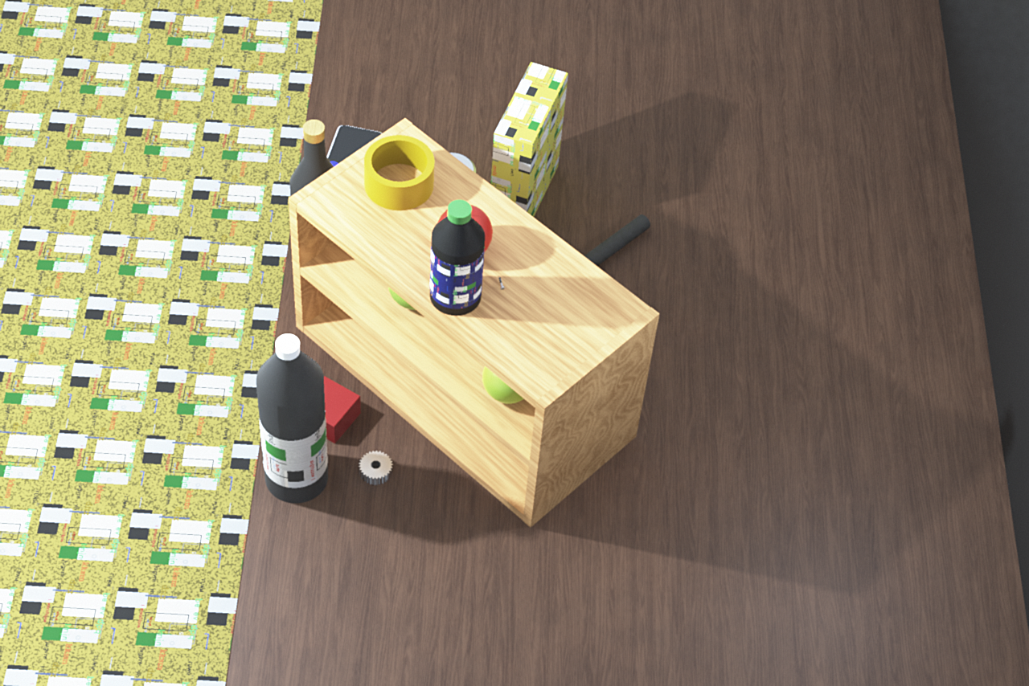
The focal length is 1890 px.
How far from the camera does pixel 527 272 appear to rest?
2.513 metres

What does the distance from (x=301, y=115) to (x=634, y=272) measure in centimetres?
157.2

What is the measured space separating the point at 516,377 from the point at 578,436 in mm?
172

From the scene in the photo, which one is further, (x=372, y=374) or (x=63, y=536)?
(x=63, y=536)

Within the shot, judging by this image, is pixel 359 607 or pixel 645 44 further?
pixel 645 44

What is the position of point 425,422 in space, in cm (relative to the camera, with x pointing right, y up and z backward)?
(-12.6, -11.4, -268.9)

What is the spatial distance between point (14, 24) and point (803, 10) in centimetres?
200.7

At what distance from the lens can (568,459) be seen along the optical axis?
256.2cm

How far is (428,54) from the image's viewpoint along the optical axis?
124.19 inches

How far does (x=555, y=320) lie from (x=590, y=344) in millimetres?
59

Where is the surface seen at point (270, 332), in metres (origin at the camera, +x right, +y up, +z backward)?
(-0.503, 0.022, -3.890)

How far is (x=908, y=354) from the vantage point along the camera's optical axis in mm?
2830

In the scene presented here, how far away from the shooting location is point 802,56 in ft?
10.500

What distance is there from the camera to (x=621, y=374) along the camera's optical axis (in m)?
2.513

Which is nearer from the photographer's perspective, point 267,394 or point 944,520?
point 267,394

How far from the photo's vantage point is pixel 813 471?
106.03 inches

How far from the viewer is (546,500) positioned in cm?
259.4
